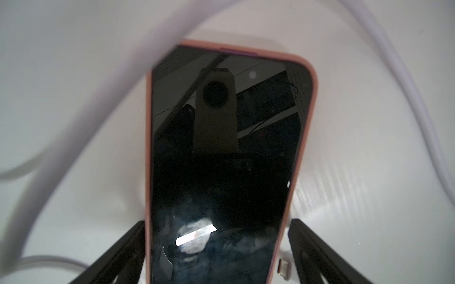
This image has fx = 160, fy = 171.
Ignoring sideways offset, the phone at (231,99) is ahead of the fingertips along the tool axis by 0.014 m.
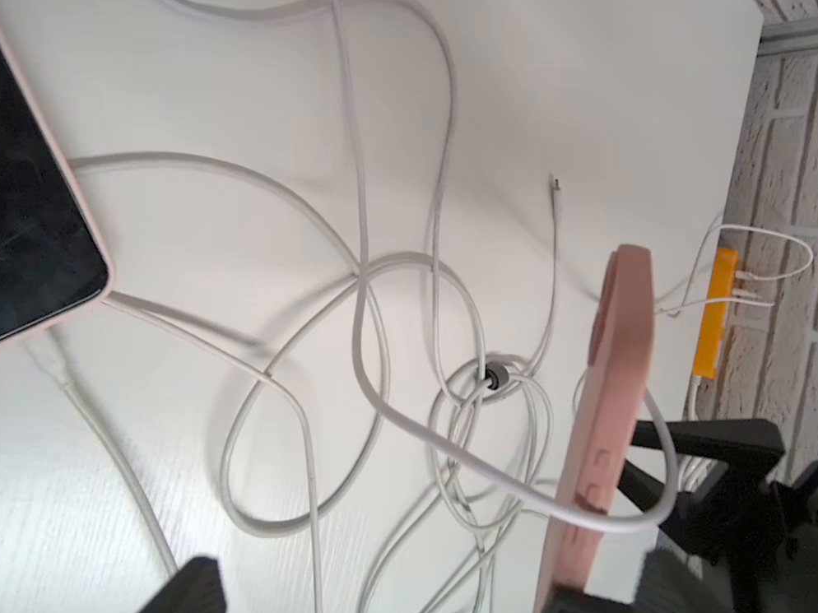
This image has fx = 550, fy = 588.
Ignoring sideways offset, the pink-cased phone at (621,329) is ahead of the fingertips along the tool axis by 0.067 m.
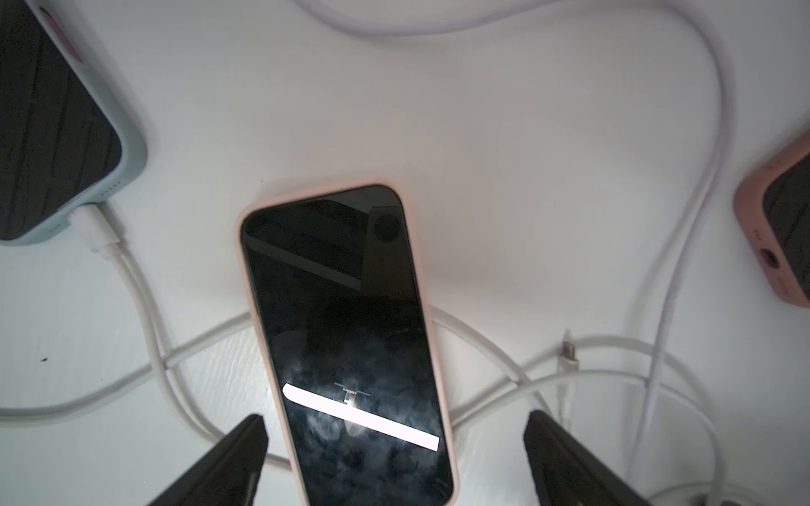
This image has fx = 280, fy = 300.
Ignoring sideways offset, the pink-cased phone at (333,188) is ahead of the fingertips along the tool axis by 0.064 m.
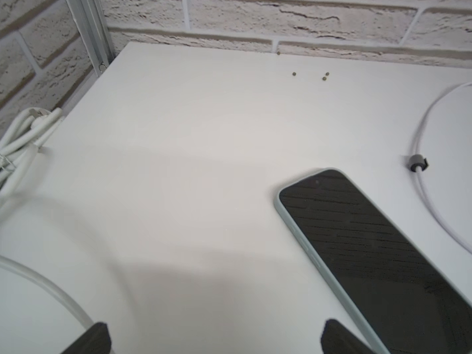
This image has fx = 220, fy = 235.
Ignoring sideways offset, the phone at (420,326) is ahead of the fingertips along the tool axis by 0.027 m.
